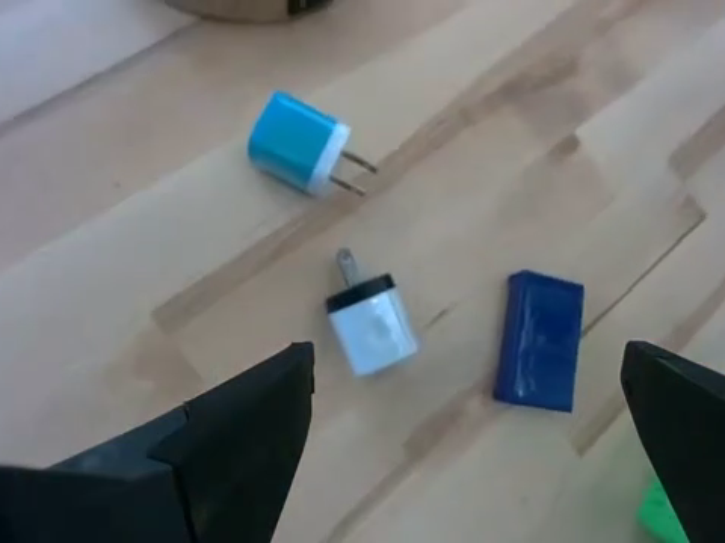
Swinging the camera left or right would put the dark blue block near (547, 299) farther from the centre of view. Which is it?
Left
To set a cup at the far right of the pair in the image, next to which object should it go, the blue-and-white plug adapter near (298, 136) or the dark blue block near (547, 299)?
The dark blue block
